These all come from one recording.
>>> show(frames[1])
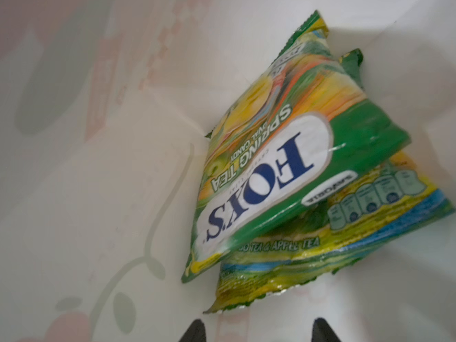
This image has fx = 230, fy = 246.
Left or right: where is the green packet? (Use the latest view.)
Right.
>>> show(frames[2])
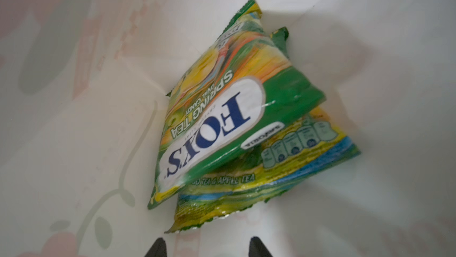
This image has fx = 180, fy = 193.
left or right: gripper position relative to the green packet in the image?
Left.
